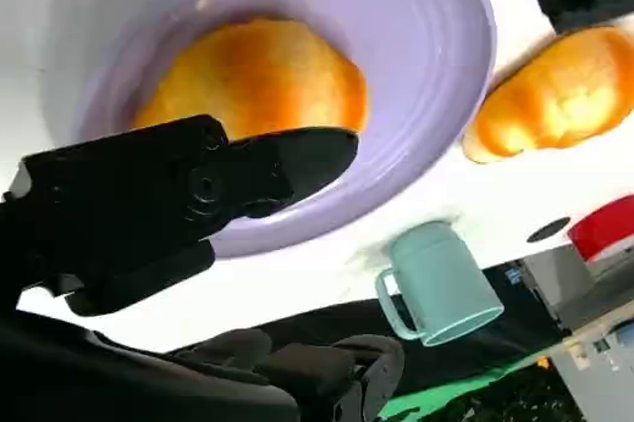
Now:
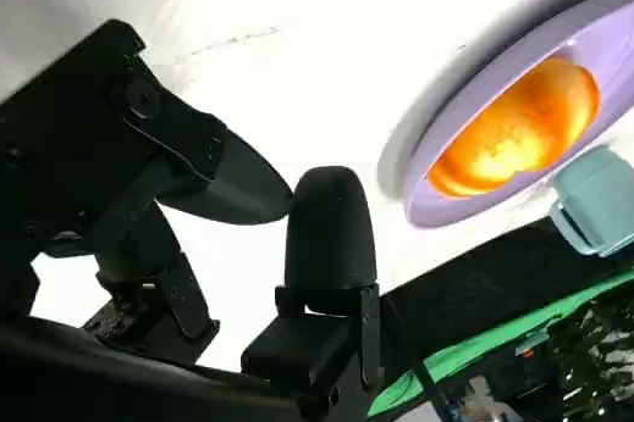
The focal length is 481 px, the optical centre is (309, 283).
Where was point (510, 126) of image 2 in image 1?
[205, 95]
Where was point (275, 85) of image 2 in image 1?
out of view
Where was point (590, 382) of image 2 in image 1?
out of view
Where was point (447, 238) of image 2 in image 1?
[255, 292]
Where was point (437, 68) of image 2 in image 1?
out of view
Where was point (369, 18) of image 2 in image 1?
out of view
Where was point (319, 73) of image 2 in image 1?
out of view
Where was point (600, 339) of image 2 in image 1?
out of view
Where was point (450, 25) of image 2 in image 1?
out of view
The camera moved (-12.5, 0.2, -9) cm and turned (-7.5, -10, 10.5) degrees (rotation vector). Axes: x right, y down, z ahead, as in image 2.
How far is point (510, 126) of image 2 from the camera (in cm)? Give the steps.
Match in image 1: (205, 95)
Lens distortion: small
Without the rotation = (205, 95) rotated by (7.5, 10, -10.5) degrees = (248, 41)
Shift in x = 248 - 510 = -262 px
Pixels from centre = 248 - 309 = -61 px
Depth = (focal length * move right - pixels from centre * move ahead) / shift = (481 * (-12.5) - (-61) * (-9)) / (-262) = (-6012.5 - 549) / (-262) = -6561.5 / (-262) = 25.0 cm
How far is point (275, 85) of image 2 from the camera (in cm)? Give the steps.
Match in image 1: out of view, so can't triangulate
Estimated depth ≈ 19.4 cm
